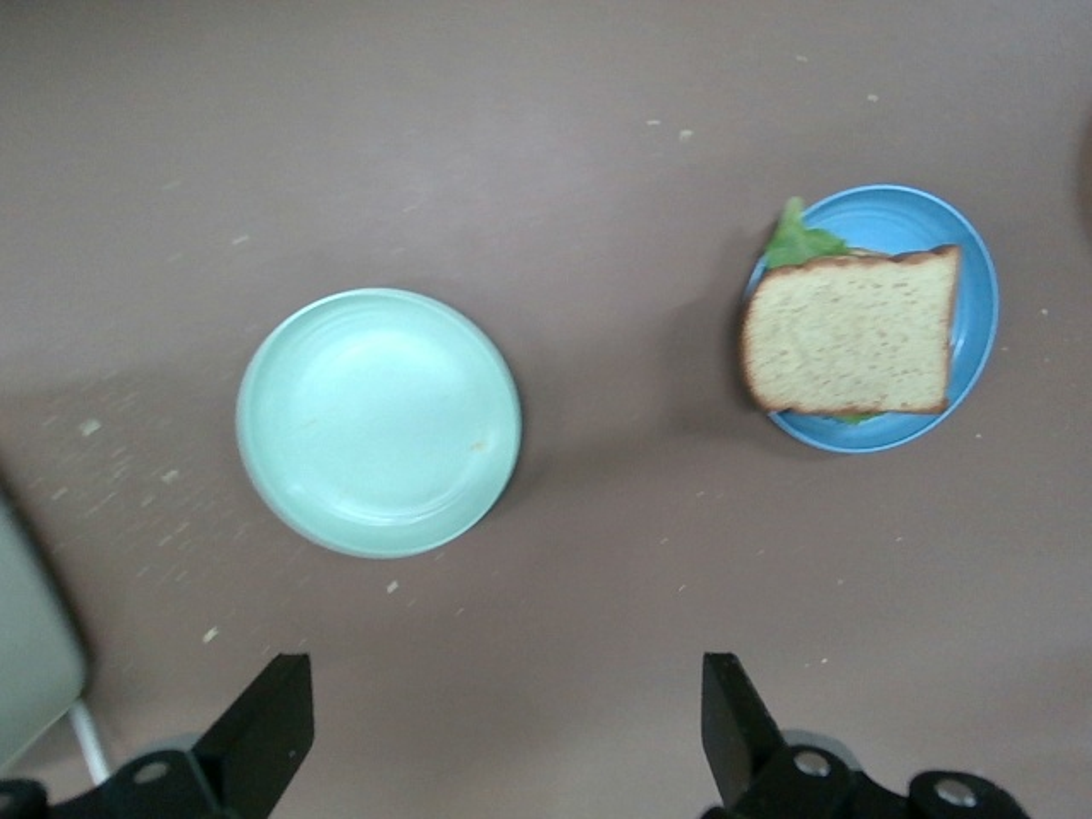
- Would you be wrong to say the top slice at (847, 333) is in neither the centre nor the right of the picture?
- Yes
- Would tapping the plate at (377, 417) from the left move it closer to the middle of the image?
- Yes
